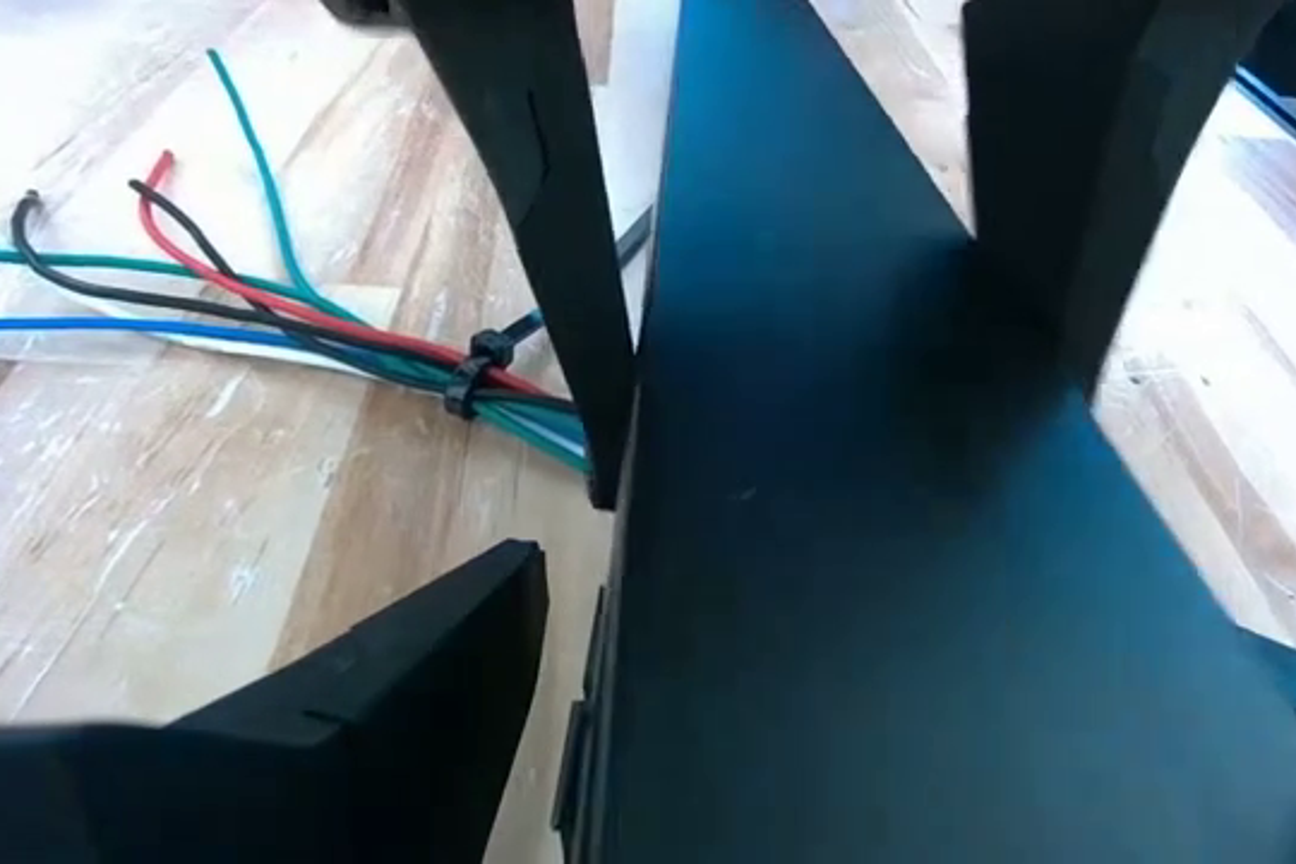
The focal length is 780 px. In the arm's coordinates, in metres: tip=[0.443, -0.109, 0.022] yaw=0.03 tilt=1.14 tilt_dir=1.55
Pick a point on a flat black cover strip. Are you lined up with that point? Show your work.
Flat black cover strip: pixel (865, 481)
Where the gripper would land, going straight down: (776, 574)
Error right in the picture ≈ 0.000 m
Error up in the picture ≈ -0.018 m, after correcting for the viewing angle (in raw pixels, the point is above the landing spot)
Picture right, in the arm's axes = (cos(yaw), sin(yaw)) = (cos(0.03), sin(0.03)) = (1.000, 0.030)
Picture up, in the arm's axes = (-sin(yaw), cos(yaw)) = (-0.030, 1.000)
Move = error right × picture right + error up × picture up = 0.000 × (1.000, 0.030) + (-0.018) × (-0.030, 1.000) = (0.001, -0.018) m
New position = tip + move = (0.443, -0.109) + (0.001, -0.018) = (0.444, -0.127) m
Length of the move = √(0.001² + (-0.018)²) = 0.018 m
Lined up (within 0.02 m)? 0.018 < 0.02, so yes
